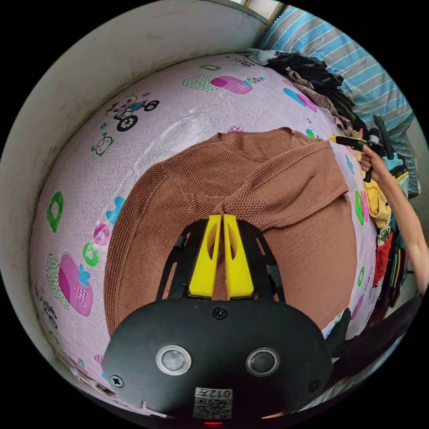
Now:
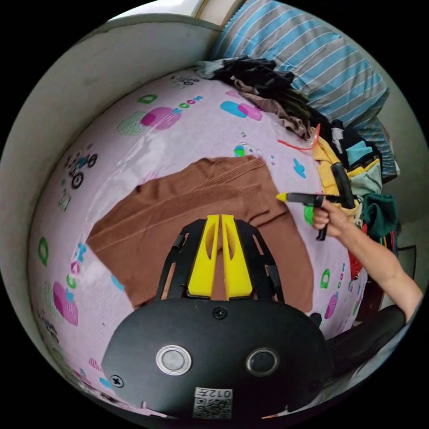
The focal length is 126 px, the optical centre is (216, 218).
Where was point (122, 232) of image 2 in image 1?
[199, 181]
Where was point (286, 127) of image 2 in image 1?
[337, 125]
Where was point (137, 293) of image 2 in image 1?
hidden
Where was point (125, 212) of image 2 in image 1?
[206, 157]
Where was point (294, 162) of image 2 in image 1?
[346, 157]
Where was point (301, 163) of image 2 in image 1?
[350, 160]
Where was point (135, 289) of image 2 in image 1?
hidden
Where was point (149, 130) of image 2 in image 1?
[223, 91]
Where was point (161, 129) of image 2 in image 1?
[236, 93]
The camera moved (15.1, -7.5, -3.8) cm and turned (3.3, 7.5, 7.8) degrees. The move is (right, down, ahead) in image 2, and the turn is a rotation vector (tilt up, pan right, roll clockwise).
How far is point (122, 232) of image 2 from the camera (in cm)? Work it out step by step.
Match in image 1: (199, 181)
Lens distortion: too large to triangulate
Estimated depth ≈ 23.6 cm
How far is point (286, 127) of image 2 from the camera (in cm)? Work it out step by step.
Match in image 1: (337, 125)
Lens distortion: too large to triangulate
Estimated depth ≈ 50.3 cm
